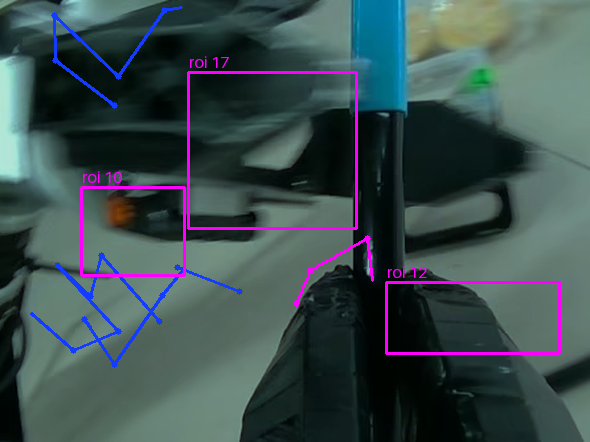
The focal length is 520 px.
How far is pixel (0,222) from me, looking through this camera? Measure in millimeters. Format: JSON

{"value_mm": 245}

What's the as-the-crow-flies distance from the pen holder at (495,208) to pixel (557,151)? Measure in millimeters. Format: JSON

{"value_mm": 67}

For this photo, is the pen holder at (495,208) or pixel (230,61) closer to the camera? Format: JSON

{"value": "pixel (230,61)"}

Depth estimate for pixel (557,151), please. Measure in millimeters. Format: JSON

{"value_mm": 331}

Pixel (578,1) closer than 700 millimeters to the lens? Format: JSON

{"value": true}

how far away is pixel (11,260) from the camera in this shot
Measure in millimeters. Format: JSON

{"value_mm": 265}

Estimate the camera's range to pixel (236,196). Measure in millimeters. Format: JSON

{"value_mm": 167}

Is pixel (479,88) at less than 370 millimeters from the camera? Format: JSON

{"value": true}

